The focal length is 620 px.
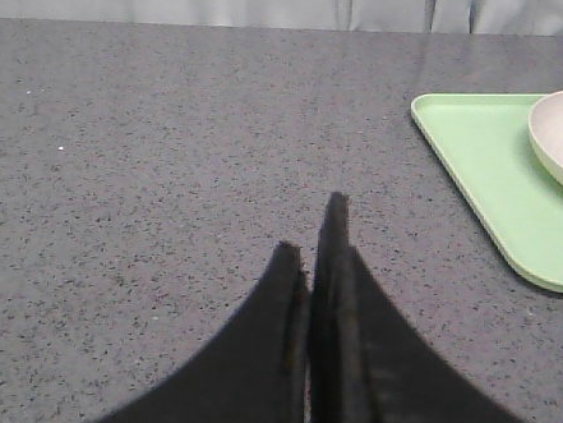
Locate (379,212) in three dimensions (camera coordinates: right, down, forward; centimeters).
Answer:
(7.2, 0.1, 45.8)

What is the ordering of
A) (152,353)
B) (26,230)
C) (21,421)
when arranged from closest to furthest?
(21,421) → (152,353) → (26,230)

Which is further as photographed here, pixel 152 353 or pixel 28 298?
pixel 28 298

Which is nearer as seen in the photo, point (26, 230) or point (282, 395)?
point (282, 395)

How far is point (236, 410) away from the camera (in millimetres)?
68

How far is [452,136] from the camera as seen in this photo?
1.823ft

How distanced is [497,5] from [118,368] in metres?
0.667

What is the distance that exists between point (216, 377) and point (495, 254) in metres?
0.383

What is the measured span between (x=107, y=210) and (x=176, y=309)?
10.8 centimetres

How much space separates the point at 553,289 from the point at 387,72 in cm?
34.4

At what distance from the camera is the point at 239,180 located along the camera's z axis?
480mm

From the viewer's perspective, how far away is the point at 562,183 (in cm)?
47.4

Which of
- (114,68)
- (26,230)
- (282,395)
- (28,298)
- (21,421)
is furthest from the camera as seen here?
(114,68)

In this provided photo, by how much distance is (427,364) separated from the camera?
3.16 inches

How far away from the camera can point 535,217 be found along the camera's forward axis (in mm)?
461

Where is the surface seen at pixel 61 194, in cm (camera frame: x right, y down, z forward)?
(-15.3, -1.2, 45.2)

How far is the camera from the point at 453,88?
64.5 centimetres

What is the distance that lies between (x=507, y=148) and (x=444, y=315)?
0.226 metres

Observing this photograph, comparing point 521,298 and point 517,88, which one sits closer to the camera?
point 521,298

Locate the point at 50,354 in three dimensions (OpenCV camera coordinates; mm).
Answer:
(-118, 72, 342)

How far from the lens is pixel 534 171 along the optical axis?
20.22 inches

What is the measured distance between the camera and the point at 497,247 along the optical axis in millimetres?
425

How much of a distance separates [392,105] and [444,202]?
164 mm
